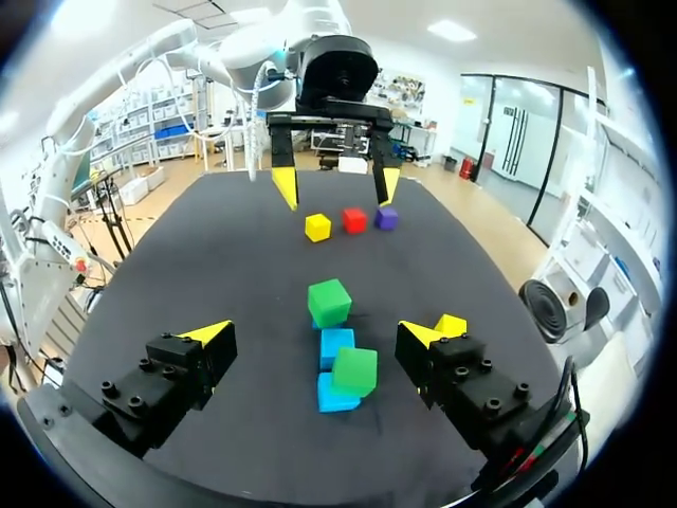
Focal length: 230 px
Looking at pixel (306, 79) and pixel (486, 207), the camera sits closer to pixel (306, 79).
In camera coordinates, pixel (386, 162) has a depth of 211 mm.
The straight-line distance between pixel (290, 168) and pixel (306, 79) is 88 mm.
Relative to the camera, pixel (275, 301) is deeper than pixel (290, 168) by 66 mm.
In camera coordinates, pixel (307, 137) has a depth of 3721 mm.
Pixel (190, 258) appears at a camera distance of 299 mm.
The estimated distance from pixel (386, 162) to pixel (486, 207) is 3374 mm.
